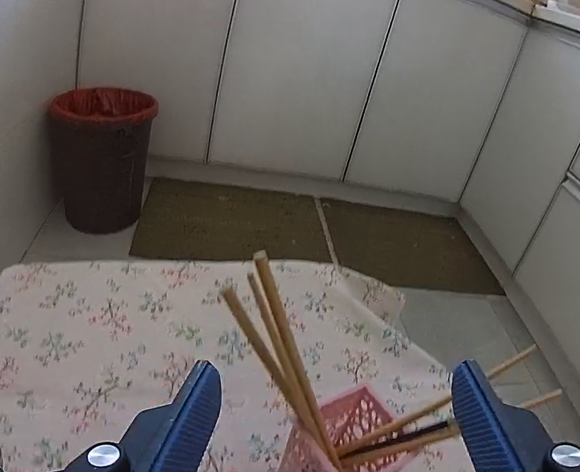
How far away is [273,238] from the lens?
110.8 cm

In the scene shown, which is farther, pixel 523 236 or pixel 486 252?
pixel 486 252

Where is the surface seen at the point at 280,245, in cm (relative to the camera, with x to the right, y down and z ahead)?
(-2.3, 2.3, 109.5)

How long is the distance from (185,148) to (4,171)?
540 mm

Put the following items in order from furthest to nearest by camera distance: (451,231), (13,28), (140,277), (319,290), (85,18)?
(451,231)
(85,18)
(13,28)
(319,290)
(140,277)

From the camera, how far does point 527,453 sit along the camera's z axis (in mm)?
75

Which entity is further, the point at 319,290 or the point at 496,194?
the point at 496,194

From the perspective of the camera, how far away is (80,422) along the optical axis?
1.132 ft

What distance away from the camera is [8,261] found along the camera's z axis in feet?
2.566

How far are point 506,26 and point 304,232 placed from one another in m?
0.811

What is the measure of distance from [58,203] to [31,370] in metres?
0.792

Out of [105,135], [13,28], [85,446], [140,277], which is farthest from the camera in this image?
[105,135]

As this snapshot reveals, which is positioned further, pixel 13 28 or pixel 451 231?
pixel 451 231

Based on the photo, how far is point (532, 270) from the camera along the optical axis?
3.156 ft

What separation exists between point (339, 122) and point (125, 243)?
63.7cm

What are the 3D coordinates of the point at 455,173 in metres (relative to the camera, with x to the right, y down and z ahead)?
(0.508, -0.197, 1.287)

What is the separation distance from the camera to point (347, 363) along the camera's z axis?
476 mm

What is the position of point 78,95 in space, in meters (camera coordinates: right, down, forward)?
(-0.518, -0.341, 0.941)

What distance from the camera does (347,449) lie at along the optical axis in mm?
309

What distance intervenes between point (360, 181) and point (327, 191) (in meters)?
0.105

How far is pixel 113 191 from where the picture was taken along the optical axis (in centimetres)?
94.0

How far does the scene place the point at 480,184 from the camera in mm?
1236

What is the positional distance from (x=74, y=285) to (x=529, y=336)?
3.328 ft
